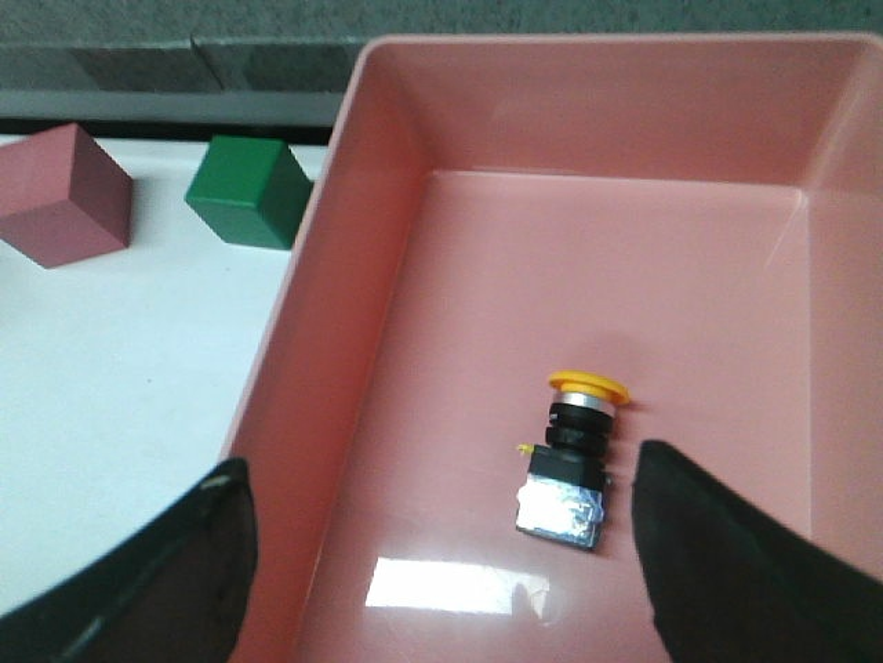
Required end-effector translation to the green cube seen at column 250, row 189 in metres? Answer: left by 0.109 m, up by 0.003 m and forward by 0.281 m
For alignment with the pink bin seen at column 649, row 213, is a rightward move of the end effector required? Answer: yes
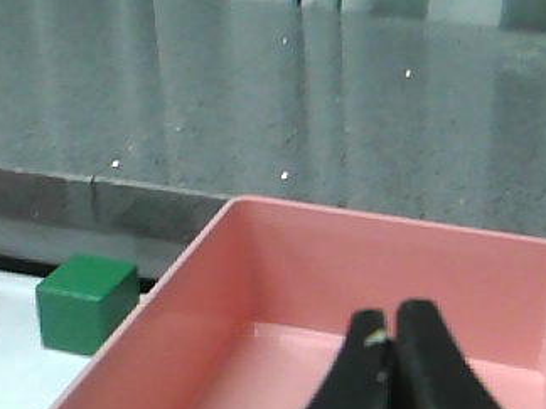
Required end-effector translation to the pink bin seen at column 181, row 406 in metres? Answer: left by 0.129 m, down by 0.255 m and forward by 0.316 m
